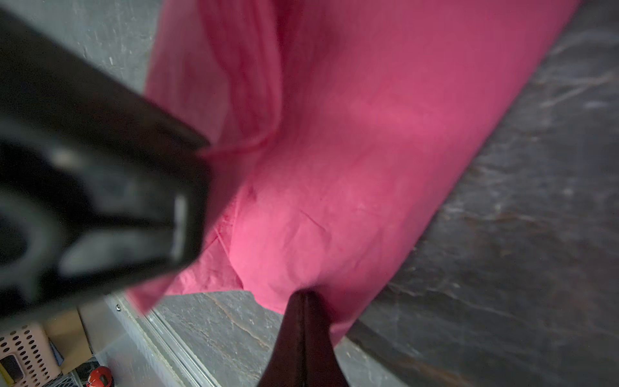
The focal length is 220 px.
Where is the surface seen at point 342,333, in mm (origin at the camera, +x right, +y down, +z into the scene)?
(15, 56, 88)

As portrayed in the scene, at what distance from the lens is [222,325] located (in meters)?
0.153

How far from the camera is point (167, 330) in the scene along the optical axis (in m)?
0.219

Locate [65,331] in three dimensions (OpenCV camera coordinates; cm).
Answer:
(-58.9, 33.8, 53.3)

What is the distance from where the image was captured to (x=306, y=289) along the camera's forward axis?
0.090 meters

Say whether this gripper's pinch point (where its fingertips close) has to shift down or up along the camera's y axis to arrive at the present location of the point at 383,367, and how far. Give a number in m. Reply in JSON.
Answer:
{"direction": "down", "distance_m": 0.018}

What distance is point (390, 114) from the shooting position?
6.1cm

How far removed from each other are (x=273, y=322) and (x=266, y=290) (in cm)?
3.1

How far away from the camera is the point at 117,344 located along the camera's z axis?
1.243 feet

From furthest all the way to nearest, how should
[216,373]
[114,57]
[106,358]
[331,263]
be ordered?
[106,358]
[216,373]
[114,57]
[331,263]

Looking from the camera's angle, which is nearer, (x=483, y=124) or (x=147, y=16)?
(x=483, y=124)

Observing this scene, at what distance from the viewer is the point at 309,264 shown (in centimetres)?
8.6

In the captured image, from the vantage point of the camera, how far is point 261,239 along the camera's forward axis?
0.097 m

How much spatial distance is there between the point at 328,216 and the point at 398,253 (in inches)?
1.01

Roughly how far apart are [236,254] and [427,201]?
0.286ft

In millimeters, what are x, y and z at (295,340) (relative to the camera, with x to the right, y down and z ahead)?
(-3, 45, 67)

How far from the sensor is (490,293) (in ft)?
0.200

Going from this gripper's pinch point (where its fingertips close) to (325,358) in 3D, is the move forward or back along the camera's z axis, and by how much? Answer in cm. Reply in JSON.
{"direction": "back", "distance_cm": 3.4}

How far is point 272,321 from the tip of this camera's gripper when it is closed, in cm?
3.5

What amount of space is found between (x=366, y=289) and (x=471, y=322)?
0.031 metres

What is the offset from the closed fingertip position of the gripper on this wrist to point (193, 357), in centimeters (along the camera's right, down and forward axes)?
(-10.1, 9.7, 10.4)

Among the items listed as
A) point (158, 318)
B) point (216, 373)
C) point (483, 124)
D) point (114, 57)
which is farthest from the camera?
point (158, 318)

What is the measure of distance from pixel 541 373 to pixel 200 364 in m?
0.232

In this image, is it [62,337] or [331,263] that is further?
[62,337]

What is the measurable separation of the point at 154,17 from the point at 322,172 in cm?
11.7

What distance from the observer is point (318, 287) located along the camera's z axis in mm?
86

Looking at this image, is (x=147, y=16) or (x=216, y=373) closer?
(x=147, y=16)
